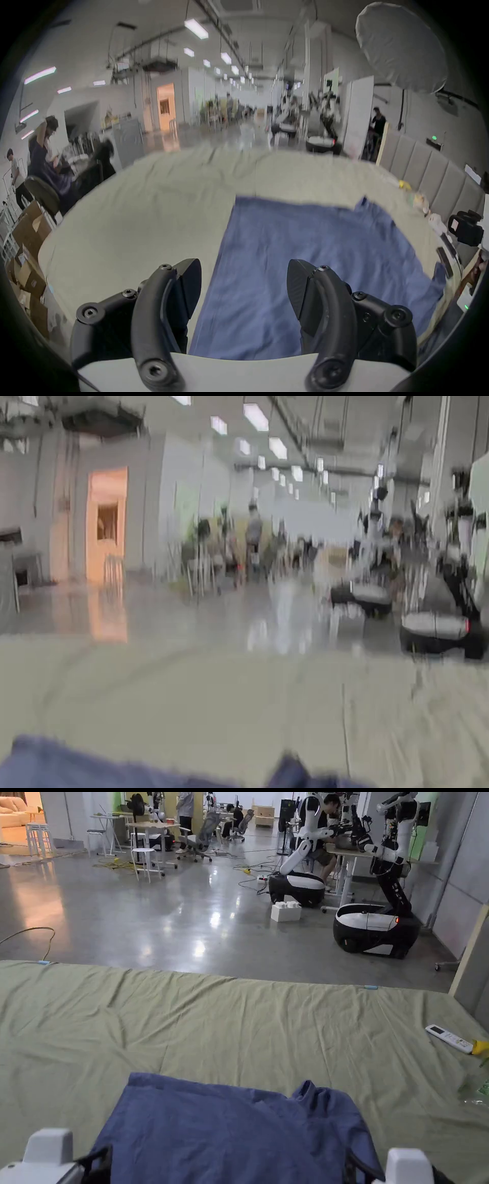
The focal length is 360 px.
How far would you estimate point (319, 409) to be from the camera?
7.065 meters

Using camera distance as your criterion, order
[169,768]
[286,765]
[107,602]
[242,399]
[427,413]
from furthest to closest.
[242,399]
[427,413]
[107,602]
[169,768]
[286,765]

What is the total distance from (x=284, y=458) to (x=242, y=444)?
3.045 feet

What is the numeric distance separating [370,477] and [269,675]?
7.057 metres

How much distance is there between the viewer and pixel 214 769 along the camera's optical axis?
458 millimetres

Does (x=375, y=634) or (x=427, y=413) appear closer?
(x=375, y=634)

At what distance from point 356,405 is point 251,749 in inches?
310.00

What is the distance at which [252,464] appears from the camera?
7432mm

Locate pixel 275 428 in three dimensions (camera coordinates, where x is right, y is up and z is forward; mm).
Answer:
(439, 3446, 7263)

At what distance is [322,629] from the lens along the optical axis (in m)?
3.505

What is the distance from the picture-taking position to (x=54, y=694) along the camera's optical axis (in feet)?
2.376

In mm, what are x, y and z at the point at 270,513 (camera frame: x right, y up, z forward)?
(449, 1596, 7336)

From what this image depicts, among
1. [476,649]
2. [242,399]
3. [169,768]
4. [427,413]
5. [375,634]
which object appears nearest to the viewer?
[169,768]

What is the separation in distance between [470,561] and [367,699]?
2.188 metres

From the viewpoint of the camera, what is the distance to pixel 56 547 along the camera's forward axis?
7075 mm

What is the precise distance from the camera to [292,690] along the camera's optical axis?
72.7 centimetres

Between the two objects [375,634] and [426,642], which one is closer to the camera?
[426,642]

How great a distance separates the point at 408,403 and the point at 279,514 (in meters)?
3.393

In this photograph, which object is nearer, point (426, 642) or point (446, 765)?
point (446, 765)

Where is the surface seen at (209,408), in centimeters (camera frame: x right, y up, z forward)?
(-95.0, 391.1, 728.0)

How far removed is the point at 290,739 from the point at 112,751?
0.941ft

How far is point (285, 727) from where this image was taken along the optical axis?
570 mm

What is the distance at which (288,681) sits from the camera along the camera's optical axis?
77.7cm
